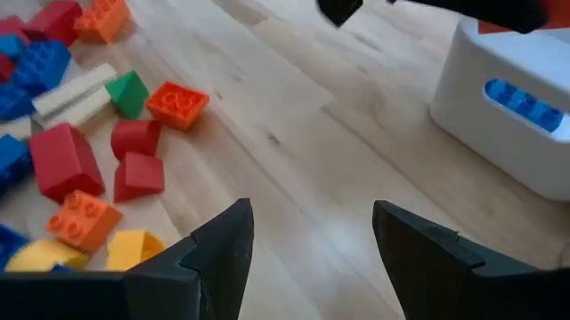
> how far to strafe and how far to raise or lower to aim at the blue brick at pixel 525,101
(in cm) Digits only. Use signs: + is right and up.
(13.5, 2.8)
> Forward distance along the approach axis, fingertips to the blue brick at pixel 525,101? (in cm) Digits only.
8.4
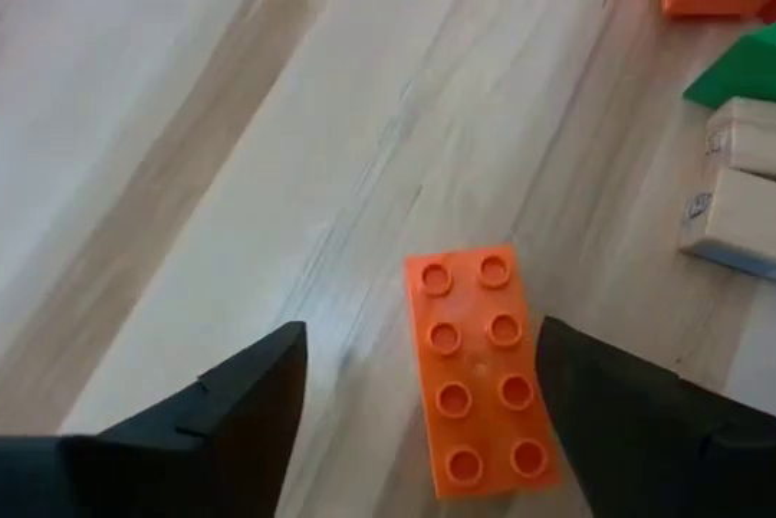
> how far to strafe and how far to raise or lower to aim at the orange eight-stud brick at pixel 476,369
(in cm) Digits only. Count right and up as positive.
(1.6, -1.2)
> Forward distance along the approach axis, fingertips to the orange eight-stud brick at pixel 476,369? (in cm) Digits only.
0.8
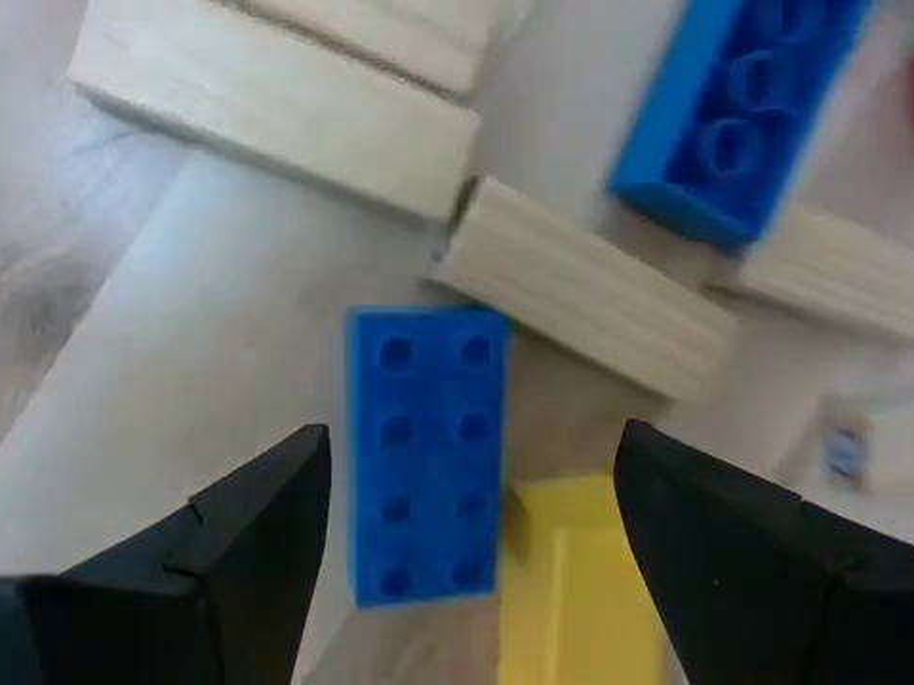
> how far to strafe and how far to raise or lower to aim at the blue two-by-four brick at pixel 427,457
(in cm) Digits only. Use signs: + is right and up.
(-0.7, -1.0)
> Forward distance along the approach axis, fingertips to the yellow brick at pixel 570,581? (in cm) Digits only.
0.9
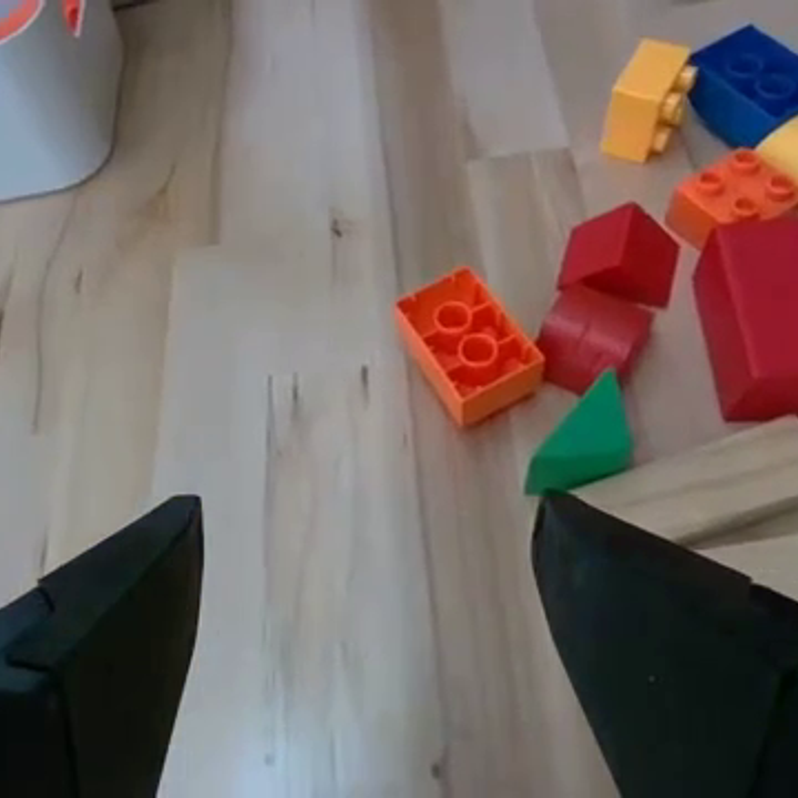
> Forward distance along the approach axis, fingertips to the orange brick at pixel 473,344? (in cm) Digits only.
14.3
